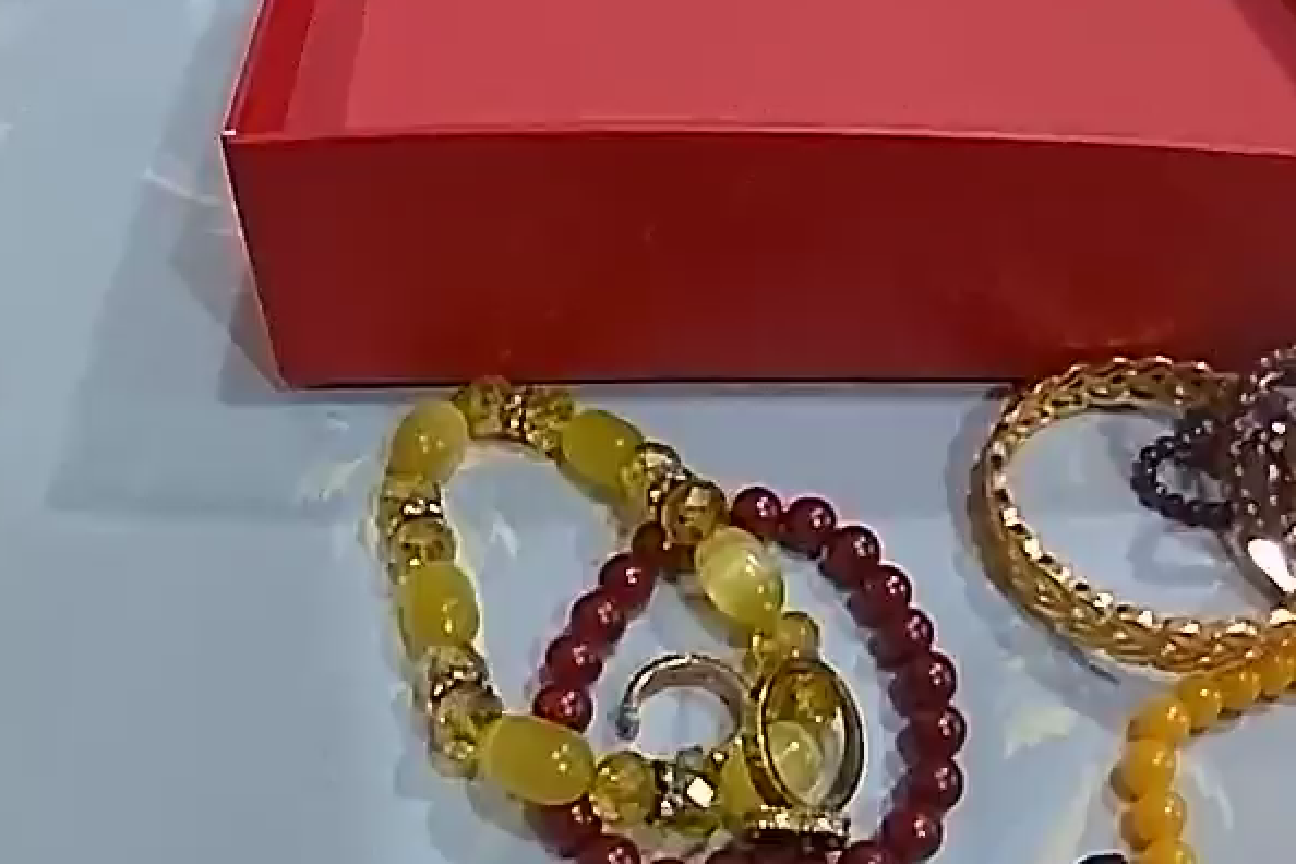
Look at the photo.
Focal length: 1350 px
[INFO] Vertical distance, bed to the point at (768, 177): 0.044 m.
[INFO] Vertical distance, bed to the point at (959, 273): 0.026 m.
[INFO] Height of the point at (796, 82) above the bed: 0.000 m.
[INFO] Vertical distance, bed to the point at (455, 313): 0.018 m.
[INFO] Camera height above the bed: 0.153 m.
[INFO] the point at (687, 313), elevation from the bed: 0.018 m.
